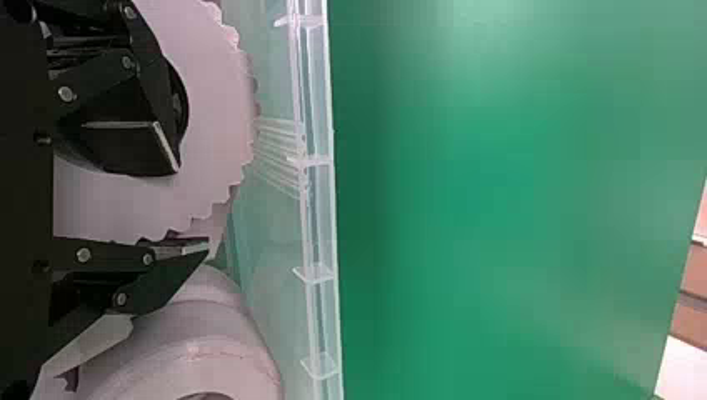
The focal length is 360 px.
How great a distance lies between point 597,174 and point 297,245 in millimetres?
521

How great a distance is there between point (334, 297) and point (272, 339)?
0.074 meters

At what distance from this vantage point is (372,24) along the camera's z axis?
300 mm

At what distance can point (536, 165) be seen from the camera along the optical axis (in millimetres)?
439

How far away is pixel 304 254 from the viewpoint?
141 mm

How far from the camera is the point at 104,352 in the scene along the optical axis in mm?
173

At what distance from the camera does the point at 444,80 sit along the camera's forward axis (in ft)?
1.142

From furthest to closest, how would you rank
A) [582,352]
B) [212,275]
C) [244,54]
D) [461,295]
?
[582,352] > [461,295] > [212,275] > [244,54]

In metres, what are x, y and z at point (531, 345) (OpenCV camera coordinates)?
(0.254, 0.206, 0.516)

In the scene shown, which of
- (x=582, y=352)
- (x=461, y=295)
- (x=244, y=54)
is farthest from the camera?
(x=582, y=352)

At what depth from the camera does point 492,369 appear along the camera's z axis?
0.482 m

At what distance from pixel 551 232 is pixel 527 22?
0.265 meters

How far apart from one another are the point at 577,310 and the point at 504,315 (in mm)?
179

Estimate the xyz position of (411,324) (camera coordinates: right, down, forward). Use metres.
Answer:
(0.061, 0.131, 0.391)

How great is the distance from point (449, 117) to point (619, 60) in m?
0.304

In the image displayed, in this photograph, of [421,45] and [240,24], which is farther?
[421,45]

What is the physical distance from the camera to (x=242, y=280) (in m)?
0.252

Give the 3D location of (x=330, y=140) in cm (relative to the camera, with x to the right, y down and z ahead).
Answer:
(-0.9, -2.3, 13.2)

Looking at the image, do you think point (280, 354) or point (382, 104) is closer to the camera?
point (280, 354)

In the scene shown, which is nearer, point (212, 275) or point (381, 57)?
point (212, 275)

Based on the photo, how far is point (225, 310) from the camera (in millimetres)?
203

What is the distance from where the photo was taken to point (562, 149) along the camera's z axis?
458 mm

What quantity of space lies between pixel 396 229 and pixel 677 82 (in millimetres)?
558
